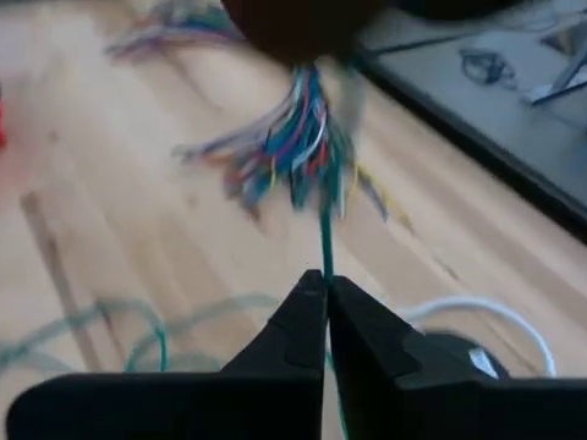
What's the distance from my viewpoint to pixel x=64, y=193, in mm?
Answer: approx. 278 mm
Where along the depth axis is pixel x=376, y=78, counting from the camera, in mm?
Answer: approx. 443 mm
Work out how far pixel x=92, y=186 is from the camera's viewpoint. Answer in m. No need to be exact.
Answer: approx. 0.29 m
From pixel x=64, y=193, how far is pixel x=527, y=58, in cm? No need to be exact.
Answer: approx. 301 cm
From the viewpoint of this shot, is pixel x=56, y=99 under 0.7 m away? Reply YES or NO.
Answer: YES
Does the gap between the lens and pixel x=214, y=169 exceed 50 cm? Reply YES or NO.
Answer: NO
